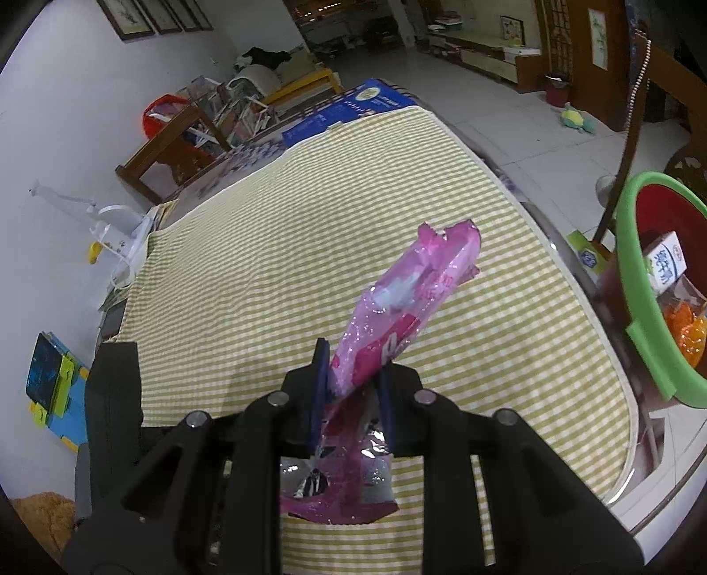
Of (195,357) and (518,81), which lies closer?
(195,357)

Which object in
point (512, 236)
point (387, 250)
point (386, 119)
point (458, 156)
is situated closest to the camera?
point (512, 236)

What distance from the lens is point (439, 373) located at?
0.190m

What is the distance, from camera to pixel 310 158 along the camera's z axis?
1.398 feet

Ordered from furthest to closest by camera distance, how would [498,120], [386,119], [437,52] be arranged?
1. [437,52]
2. [498,120]
3. [386,119]

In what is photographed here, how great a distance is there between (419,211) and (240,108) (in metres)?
1.609

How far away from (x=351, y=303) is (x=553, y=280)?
0.609 feet

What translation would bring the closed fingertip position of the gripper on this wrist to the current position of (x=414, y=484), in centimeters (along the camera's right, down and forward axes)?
(4.4, 11.2, 2.1)

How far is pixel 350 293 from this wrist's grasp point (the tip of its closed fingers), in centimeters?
13.1

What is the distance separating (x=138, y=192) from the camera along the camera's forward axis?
2.292ft

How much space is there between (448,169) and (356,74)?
376.1cm

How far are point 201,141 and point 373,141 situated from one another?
952 millimetres

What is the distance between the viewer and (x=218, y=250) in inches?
15.29

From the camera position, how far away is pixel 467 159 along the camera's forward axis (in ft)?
0.973

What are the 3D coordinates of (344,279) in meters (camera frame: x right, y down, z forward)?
(-0.007, 0.002, 0.270)

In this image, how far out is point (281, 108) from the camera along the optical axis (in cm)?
170.4

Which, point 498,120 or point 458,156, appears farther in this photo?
point 498,120

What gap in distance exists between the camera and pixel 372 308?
0.106 meters

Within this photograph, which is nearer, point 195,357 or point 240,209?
point 195,357

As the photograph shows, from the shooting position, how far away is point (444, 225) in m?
0.259

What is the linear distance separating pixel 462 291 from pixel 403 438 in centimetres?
17.6

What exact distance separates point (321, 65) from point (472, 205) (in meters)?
3.424

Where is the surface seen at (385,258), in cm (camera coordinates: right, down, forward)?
(3.3, -1.8, 26.5)

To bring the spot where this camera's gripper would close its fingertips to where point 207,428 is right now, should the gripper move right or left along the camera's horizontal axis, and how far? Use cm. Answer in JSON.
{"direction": "left", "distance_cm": 4.3}

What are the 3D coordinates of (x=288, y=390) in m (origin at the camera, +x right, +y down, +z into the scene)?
(-0.021, 0.038, 0.084)

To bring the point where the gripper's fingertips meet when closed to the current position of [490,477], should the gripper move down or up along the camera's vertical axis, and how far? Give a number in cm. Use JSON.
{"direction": "down", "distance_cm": 2.0}

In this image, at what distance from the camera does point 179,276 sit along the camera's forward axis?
0.402m
